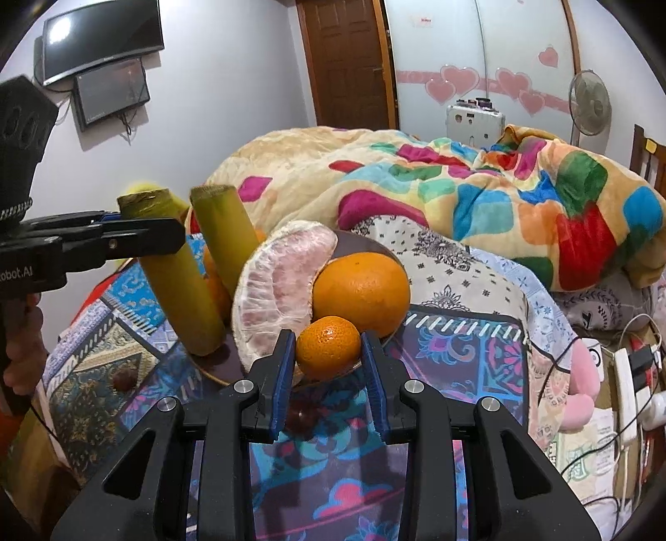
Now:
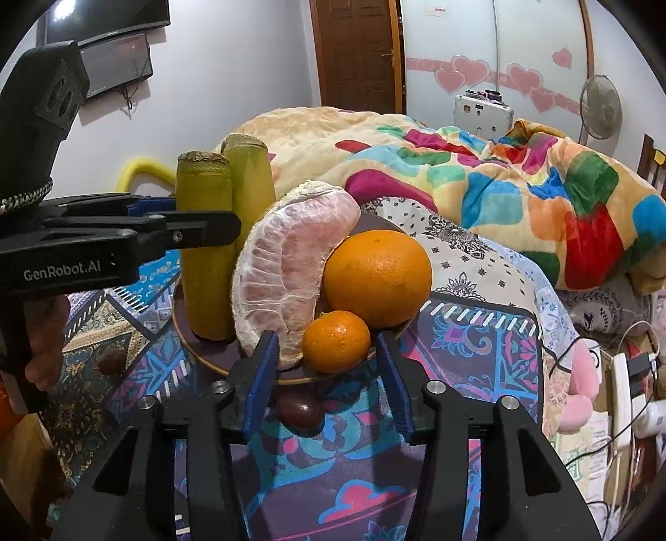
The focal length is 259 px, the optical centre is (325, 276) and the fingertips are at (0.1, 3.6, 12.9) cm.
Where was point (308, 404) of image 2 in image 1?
[303, 411]
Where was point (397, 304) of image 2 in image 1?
[379, 319]
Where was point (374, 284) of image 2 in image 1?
[356, 302]
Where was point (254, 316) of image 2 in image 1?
[254, 339]
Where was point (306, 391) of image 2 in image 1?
[301, 399]
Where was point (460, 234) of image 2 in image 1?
[447, 248]
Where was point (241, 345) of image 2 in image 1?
[243, 366]
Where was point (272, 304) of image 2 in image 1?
[270, 326]
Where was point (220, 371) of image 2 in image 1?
[225, 384]
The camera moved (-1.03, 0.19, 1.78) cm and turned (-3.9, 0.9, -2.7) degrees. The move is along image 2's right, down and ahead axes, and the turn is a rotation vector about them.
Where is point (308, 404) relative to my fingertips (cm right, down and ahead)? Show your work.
Same point in image 1: (303, 411)
Lens distortion: too large to triangulate
Depth by eye ≈ 11.9 cm
Right of the camera ≈ -0.9 cm
Down from the camera ≈ 6.5 cm
Offset = (right, down, depth) - fingertips = (-0.9, 6.5, 11.9) - (0.1, 3.6, 12.9) = (-1.0, 2.9, -1.0) cm
Between the fingers? no
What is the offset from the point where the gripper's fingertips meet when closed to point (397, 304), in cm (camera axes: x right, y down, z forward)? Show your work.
Same point in image 1: (379, 319)
Lens distortion: too large to triangulate
Depth by eye ≈ 12.4 cm
Right of the camera ≈ 3.6 cm
Down from the camera ≈ 1.4 cm
Offset = (right, down, depth) - fingertips = (3.6, 1.4, 12.4) - (0.1, 3.6, 12.9) = (3.5, -2.2, -0.5) cm
Between the fingers? no
